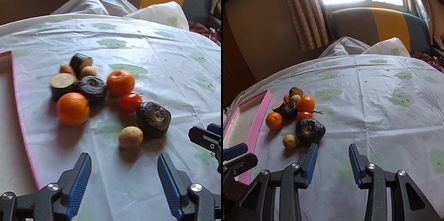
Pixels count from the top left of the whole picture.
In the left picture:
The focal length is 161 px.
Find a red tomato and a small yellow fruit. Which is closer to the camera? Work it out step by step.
Red tomato: at (130, 102), depth ≈ 20.4 cm
Small yellow fruit: at (130, 137), depth ≈ 17.1 cm
Depths: 17.1 < 20.4
Answer: small yellow fruit
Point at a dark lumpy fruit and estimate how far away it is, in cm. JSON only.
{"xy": [153, 118], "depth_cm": 18.9}
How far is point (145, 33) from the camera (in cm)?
39.9
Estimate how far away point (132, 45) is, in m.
0.343
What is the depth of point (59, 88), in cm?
18.7
